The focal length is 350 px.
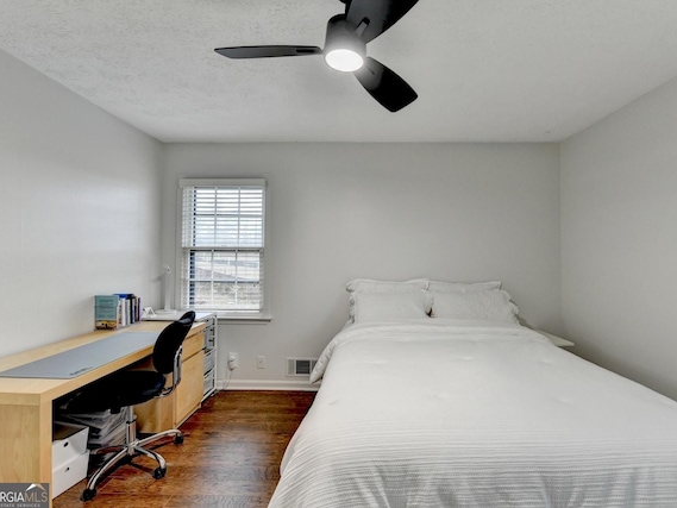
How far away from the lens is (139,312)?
3.01 m

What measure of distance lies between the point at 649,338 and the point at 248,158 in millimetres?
3641

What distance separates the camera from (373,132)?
124 inches

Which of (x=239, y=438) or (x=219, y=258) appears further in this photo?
(x=219, y=258)

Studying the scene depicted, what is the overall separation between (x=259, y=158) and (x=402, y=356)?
7.99 ft

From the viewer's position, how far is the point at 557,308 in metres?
3.30

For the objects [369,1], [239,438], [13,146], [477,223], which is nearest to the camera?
[369,1]

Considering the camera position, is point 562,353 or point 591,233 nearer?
point 562,353

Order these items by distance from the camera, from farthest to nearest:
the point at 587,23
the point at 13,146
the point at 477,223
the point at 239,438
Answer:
1. the point at 477,223
2. the point at 239,438
3. the point at 13,146
4. the point at 587,23

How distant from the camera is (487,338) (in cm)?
249

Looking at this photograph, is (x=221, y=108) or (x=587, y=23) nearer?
(x=587, y=23)

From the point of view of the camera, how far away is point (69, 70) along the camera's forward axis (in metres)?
2.23

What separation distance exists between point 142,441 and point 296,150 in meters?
2.67

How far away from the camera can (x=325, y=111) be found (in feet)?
8.95

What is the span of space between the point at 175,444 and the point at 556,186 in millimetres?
3926

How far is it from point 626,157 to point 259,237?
3162 mm

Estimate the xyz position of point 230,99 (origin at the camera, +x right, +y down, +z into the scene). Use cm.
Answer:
(-78, -112, 255)

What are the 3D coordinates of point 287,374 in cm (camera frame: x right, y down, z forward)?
(-50, 119, 345)

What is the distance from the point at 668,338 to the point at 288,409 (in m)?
2.82

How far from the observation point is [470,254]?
11.0ft

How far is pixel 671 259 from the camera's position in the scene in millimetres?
2122

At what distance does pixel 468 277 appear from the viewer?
333 centimetres

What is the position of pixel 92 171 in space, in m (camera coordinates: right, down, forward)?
(-1.83, -0.61, 2.67)
